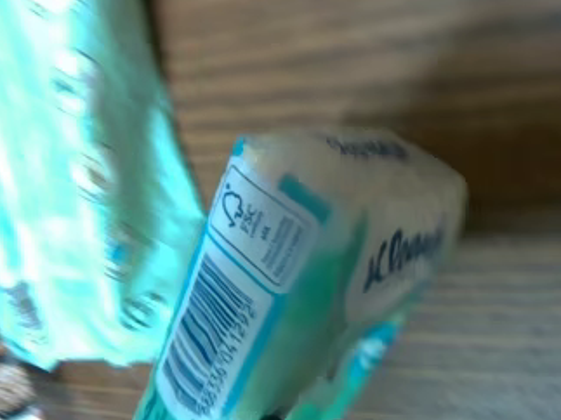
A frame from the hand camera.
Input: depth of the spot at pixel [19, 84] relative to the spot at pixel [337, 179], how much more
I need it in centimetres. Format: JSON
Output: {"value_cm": 4.2}
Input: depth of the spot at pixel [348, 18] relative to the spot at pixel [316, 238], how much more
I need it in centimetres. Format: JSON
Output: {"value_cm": 3.8}
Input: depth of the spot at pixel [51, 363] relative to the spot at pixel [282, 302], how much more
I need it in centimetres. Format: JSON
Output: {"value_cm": 9.8}
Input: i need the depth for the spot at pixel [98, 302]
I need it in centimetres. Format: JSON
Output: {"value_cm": 13.6}
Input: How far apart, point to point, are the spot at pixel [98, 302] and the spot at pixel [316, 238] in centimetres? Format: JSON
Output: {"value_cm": 7.3}
